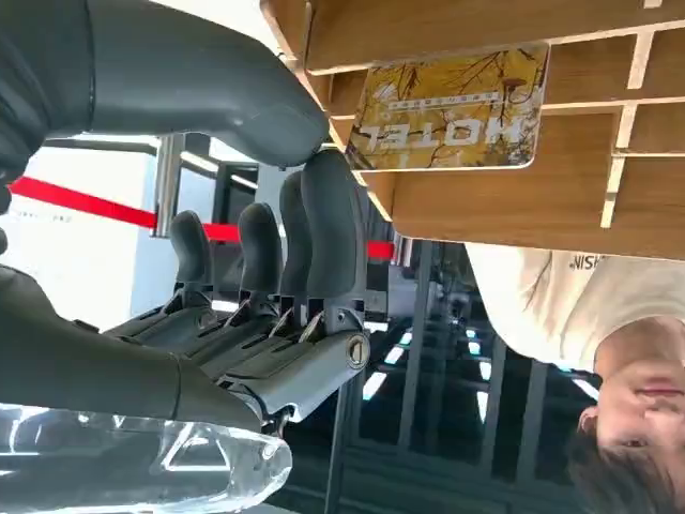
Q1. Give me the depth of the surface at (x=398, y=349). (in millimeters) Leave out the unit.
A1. 3609

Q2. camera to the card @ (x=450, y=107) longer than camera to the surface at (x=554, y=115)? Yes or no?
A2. No

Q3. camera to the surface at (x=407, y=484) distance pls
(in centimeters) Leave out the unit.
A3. 338.5

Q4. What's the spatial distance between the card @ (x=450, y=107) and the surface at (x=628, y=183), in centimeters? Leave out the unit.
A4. 11.0

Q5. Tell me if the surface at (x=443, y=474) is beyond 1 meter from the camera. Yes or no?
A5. Yes

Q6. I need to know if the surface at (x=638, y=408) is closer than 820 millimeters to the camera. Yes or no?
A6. Yes

